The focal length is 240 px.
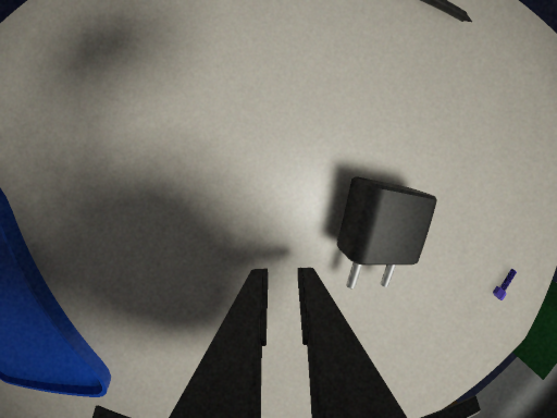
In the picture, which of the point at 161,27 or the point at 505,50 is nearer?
the point at 161,27

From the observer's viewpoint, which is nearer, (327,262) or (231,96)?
(231,96)

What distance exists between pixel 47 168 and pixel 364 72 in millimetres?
145

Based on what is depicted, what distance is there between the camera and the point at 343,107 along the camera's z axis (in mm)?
90

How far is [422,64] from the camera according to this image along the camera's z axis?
0.089 m

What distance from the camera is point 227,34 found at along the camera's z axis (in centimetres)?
7.4

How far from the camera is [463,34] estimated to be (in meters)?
0.087

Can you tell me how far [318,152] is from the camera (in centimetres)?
9.3

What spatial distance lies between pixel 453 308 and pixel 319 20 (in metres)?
0.205

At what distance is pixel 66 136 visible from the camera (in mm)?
72

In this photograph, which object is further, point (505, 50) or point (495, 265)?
point (495, 265)

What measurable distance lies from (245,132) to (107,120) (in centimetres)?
5.6

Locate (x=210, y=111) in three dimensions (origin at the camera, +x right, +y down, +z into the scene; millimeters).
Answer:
(-25, -35, 82)

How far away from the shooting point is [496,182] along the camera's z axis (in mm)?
119

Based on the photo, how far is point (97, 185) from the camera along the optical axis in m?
0.080

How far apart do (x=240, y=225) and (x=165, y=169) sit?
1.45 inches

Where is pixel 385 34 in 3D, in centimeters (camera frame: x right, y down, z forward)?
(4.8, -7.9, 8.3)

